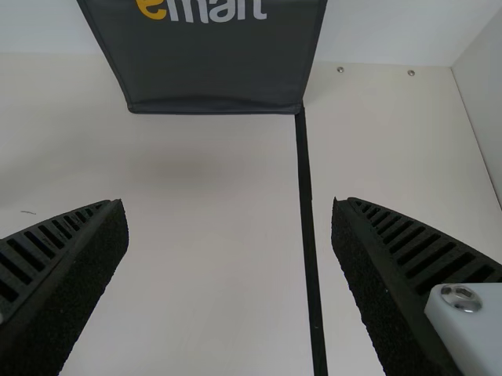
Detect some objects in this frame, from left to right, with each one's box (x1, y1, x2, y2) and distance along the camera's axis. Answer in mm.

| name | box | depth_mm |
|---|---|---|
| dark gray emart bag | [78, 0, 326, 114] | 415 |
| black strap | [295, 104, 328, 376] | 415 |

